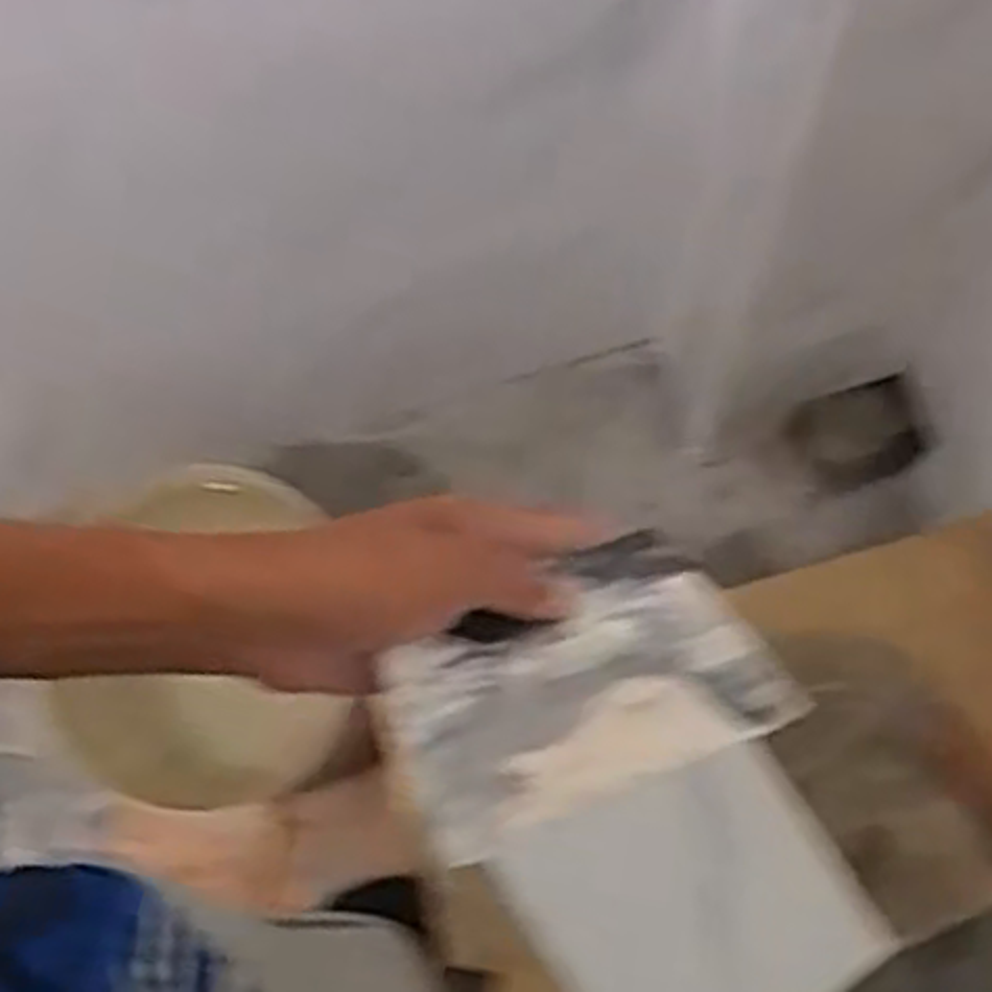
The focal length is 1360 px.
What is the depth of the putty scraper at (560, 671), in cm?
49.6
